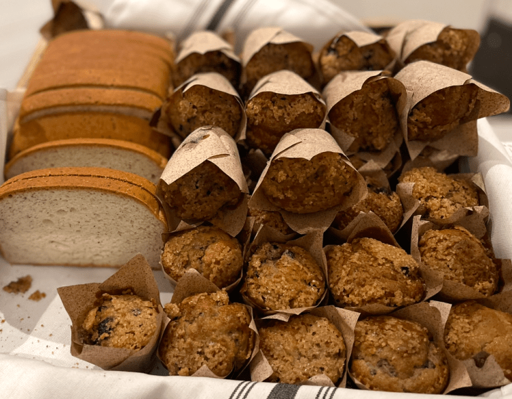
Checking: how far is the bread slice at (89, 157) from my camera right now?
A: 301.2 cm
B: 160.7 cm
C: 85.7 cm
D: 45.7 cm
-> D
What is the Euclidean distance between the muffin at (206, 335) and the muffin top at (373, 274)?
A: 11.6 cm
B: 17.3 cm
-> A
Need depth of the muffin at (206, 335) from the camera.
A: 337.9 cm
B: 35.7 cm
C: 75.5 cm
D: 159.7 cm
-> B
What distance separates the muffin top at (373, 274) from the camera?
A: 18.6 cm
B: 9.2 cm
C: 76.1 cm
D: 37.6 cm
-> D
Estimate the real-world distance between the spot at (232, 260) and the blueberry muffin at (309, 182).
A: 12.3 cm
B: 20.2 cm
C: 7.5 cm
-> C
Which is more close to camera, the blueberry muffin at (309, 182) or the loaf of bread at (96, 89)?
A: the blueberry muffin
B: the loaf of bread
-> A
